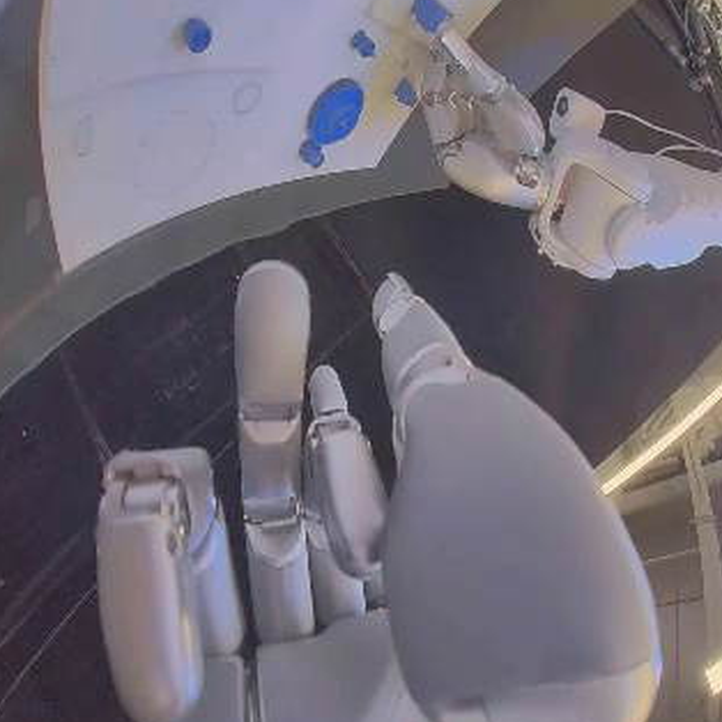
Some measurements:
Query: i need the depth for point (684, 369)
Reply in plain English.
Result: Roughly 79.7cm.
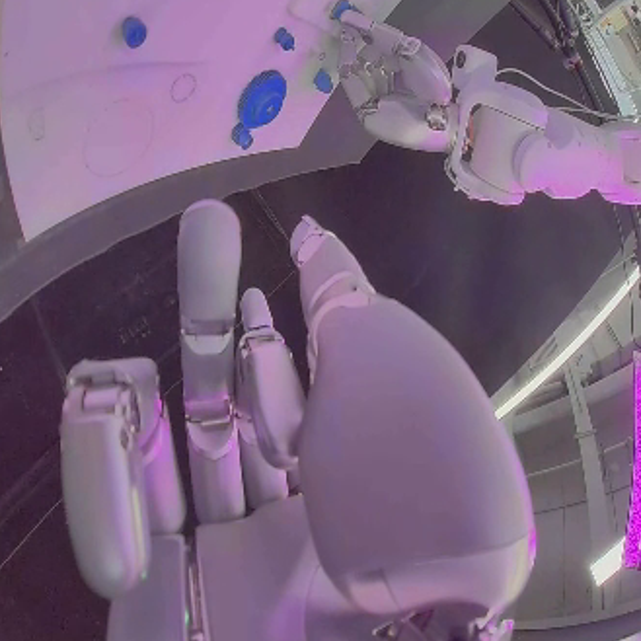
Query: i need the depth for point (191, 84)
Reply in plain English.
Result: Roughly 17.8cm.
